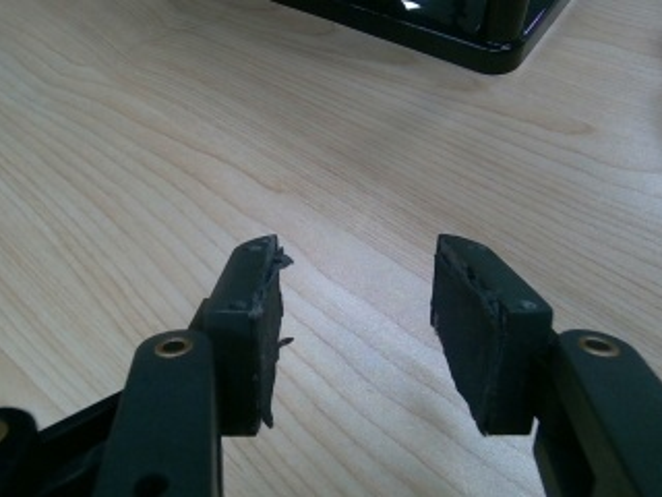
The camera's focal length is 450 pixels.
What depth would a depth sensor at the camera report for the spot at [474, 266]? (Unit: metres) No need to be exact. Digits only.
0.09

Which is nearer in depth, the spot at [238, 193] or the spot at [201, 338]?
spot at [201, 338]

the spot at [292, 415] or the spot at [611, 346] nearer to camera
spot at [611, 346]

Give me the range from the camera to the spot at [282, 462]. (Unit: metres) No need to be exact. Digits only.
0.14

Give an estimate of the distance between the spot at [282, 462] and the spot at [600, 46]. (Unit: metres) No need to be exact. Digits only.
0.22

